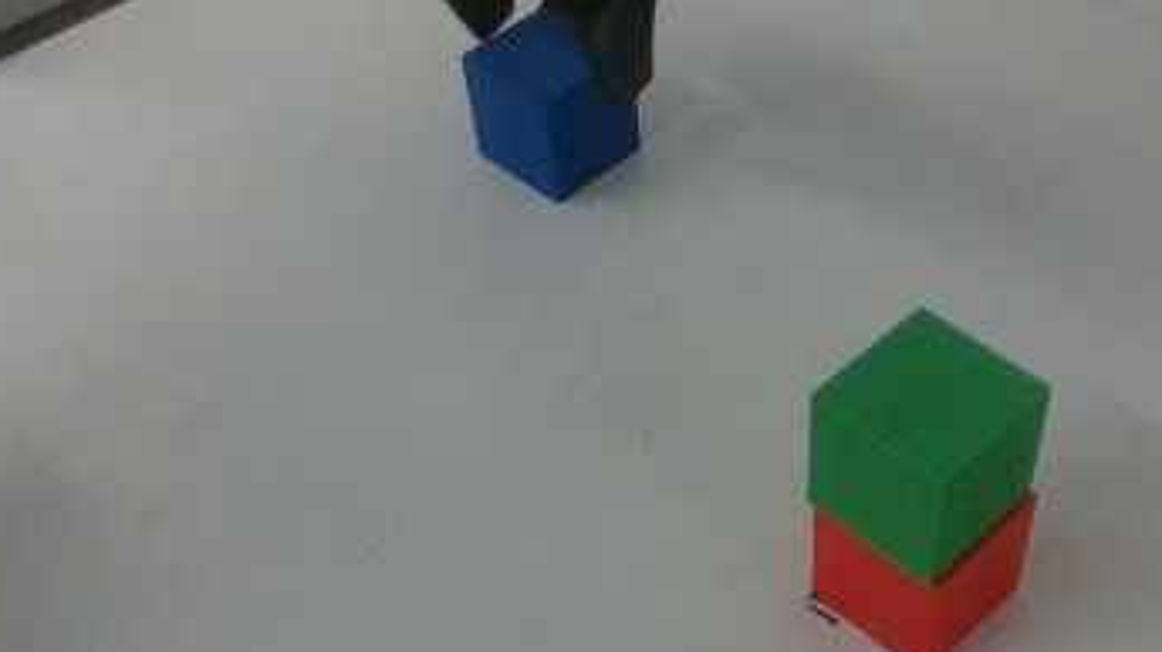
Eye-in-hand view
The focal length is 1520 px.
In which direction, leftward or rightward from the camera, would a sideways sweep of the green cube at 930,413 bring it into contact with the blue cube at 555,126?
Leftward
In a mirrored copy of this image, which would be further right, the blue cube at 555,126 or the red cube at 917,616?
The blue cube
